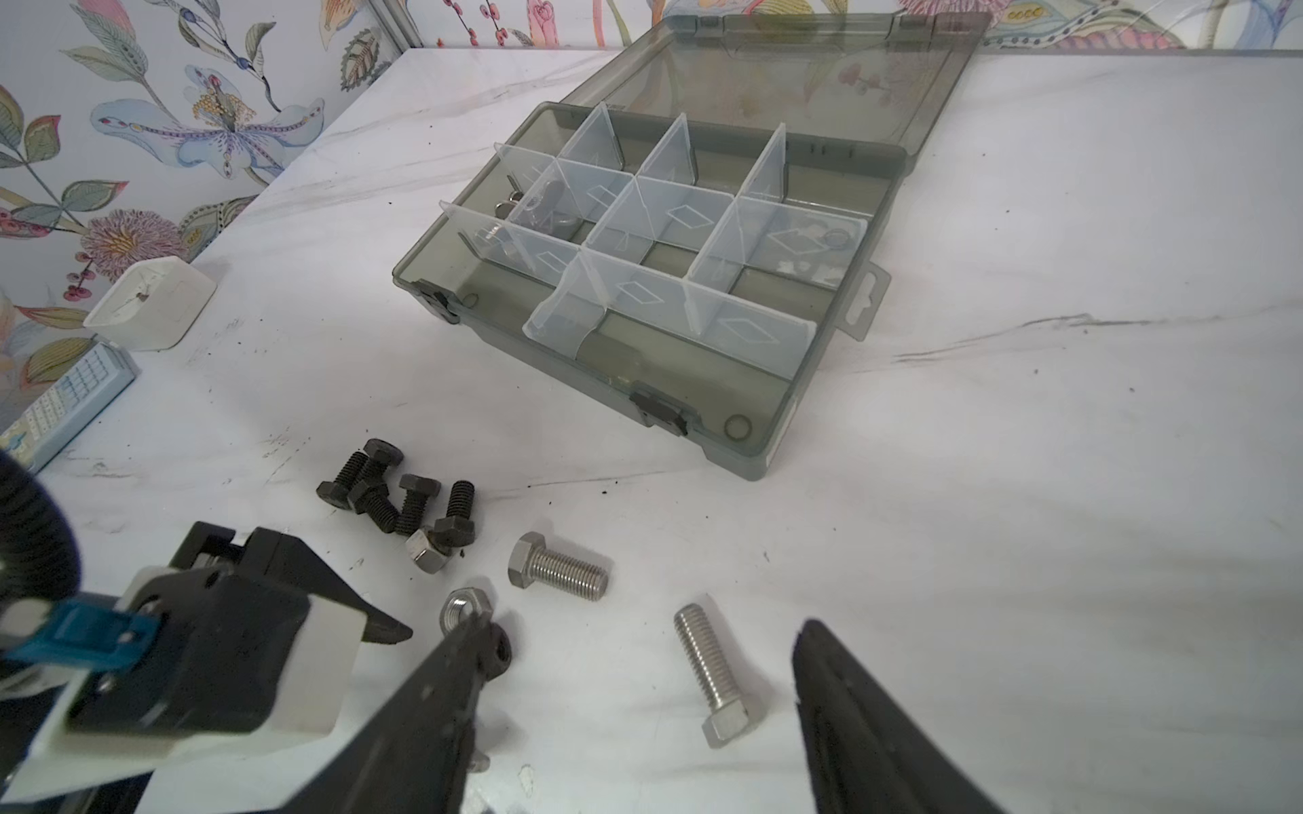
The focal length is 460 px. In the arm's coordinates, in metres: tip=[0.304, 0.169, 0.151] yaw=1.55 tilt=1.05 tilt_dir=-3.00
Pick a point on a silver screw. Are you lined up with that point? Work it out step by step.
Silver screw: at (726, 724)
Going straight down, the gripper lands at: (707, 665)
Error right in the image ≈ 0.007 m
Error up in the image ≈ -0.019 m
Image right, in the arm's axes = (cos(yaw), sin(yaw)) = (cos(1.55), sin(1.55)) = (0.021, 1.000)
Image up, in the arm's axes = (-sin(yaw), cos(yaw)) = (-1.000, 0.021)
Move = error right × image right + error up × image up = 0.007 × (0.021, 1.000) + (-0.019) × (-1.000, 0.021) = (0.019, 0.007) m
Target = tip + move = (0.304, 0.169) + (0.019, 0.007) = (0.323, 0.176) m
Length of the move = √(0.019² + 0.007²) = 0.02025 m
Lined up (within 0.02 m)? 0.02025 ≥ 0.02, so no
